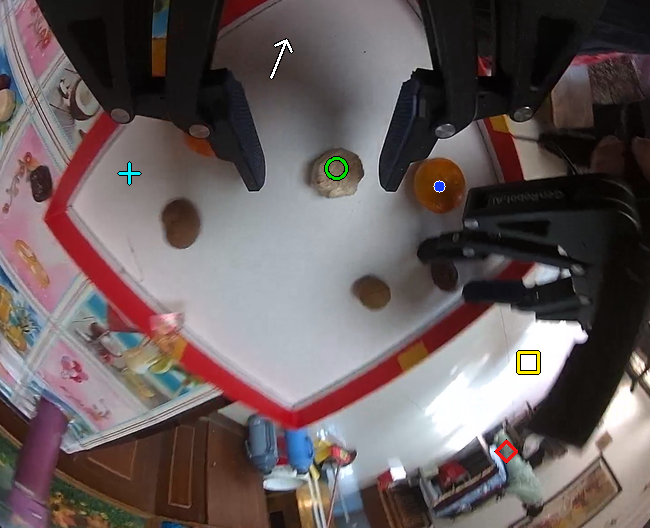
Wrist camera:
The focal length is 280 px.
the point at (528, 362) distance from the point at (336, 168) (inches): 107.1
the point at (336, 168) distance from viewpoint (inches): 5.3
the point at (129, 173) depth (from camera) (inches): 5.2
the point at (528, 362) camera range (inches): 75.4
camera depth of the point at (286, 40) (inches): 4.5
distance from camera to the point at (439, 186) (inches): 5.6
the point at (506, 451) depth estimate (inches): 87.5
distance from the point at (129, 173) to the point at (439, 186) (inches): 7.1
